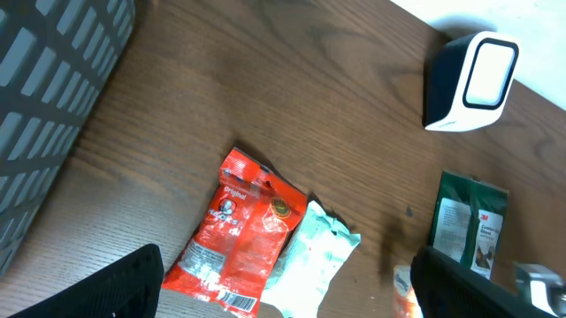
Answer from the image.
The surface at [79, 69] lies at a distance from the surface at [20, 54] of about 0.066 metres.
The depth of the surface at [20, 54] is 0.126 metres.
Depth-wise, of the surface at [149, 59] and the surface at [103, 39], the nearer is the surface at [103, 39].
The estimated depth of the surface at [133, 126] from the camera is 0.304 metres.
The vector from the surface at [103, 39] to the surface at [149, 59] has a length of 0.110 metres.
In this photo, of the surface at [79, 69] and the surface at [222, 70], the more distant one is the surface at [222, 70].
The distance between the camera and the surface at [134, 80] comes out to 0.305 metres.
